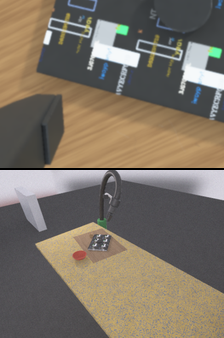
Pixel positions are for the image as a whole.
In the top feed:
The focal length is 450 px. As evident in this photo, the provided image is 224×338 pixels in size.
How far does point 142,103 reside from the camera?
336 mm

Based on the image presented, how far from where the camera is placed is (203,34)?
314 mm

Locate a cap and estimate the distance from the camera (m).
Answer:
(183,2), 0.306 m

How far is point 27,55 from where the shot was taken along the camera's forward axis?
36.1 cm

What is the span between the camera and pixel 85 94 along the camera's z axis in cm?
34.8
